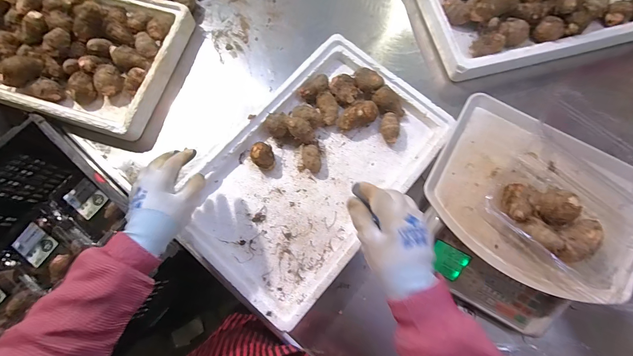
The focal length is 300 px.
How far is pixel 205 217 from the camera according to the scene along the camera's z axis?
0.53 m

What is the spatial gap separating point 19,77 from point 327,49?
0.57 m

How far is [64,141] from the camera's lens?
1.845 ft

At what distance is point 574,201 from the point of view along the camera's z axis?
39.7 cm

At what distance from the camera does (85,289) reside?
0.31 meters

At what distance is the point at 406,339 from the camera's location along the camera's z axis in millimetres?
307

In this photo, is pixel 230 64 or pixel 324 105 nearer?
pixel 324 105

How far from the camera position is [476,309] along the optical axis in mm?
499

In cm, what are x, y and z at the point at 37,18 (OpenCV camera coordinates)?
(-52.5, -29.9, 56.8)

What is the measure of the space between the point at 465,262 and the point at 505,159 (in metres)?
0.17

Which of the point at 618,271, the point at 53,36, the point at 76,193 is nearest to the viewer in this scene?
the point at 618,271

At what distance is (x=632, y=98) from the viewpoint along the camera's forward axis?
0.62m

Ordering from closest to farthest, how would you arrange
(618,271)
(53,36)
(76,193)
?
(618,271) < (53,36) < (76,193)

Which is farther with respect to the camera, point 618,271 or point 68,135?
point 68,135

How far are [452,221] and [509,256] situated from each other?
9.1 centimetres

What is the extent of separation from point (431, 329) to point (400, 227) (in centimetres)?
10.1

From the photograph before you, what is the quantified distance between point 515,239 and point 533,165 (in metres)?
0.12

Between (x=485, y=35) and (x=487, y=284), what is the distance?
0.47 metres

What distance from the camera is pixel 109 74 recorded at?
566 mm

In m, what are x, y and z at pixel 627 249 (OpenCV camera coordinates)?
(0.438, 0.100, 0.425)

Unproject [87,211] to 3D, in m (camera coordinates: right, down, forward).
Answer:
(-0.504, 0.073, 0.664)

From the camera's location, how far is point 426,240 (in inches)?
12.88

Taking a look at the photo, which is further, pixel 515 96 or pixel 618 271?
pixel 515 96
